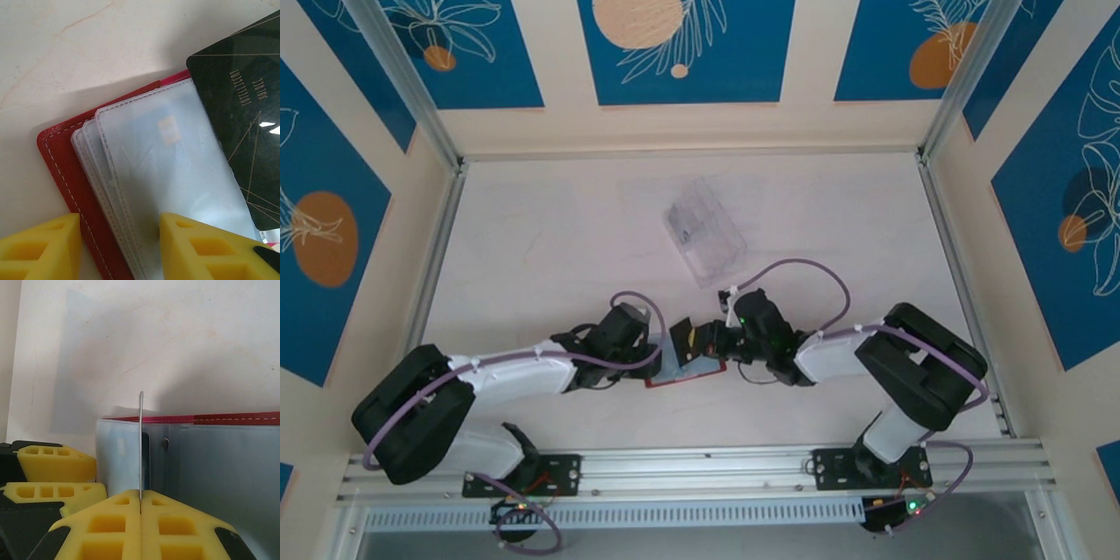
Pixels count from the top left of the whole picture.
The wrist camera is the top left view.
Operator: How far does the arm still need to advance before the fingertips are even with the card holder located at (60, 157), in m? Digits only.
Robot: 0.009
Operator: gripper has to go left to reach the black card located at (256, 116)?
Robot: No.
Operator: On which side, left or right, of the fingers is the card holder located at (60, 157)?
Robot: left
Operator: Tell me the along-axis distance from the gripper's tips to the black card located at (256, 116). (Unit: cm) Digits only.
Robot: 1.7
